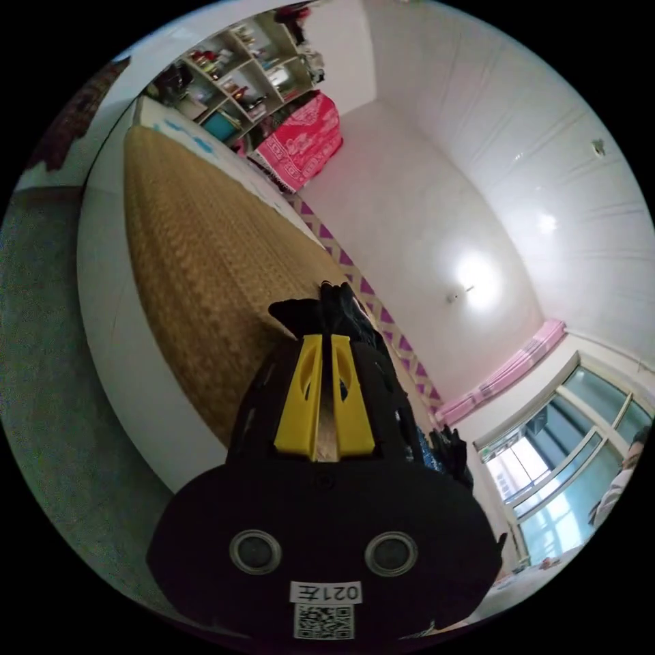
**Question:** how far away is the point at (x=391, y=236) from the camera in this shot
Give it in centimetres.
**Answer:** 203.1 centimetres

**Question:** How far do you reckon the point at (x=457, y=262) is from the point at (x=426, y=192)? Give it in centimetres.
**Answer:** 95.2 centimetres

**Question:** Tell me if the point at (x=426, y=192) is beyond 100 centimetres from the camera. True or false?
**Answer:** True

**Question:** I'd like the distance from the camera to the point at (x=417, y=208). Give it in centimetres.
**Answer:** 187.5 centimetres

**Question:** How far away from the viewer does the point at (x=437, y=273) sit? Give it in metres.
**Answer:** 2.062 metres

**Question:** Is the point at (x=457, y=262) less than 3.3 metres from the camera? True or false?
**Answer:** True

